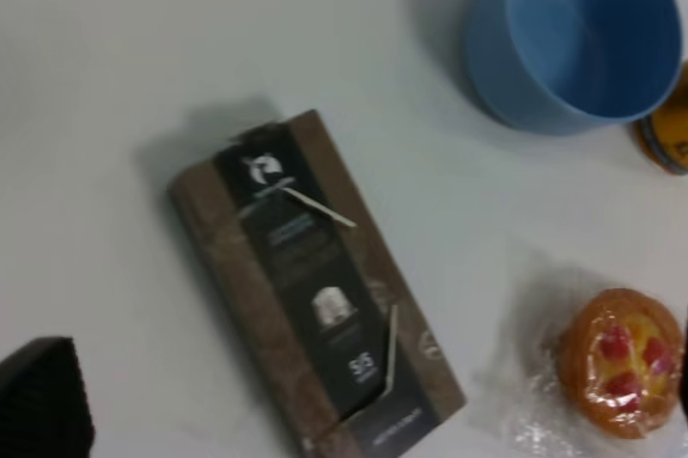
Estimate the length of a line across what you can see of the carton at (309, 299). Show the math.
Physical size ≈ 6.8 cm
Edges: (240, 336), (391, 258)
Apparent size = sqrt((391 - 240)^2 + (336 - 258)^2) = 170 px
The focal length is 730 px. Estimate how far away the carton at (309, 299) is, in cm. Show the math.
Distance from the camera = focal length * physical size / apparent size = 730 * 6.8 / 170 = 29.2 cm
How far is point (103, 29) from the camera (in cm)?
30.6
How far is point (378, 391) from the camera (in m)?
0.29
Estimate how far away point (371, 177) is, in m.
0.34
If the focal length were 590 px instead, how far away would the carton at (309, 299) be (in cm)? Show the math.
Distance from the camera = focal length * physical size / apparent size = 590 * 6.8 / 170 = 23.6 cm
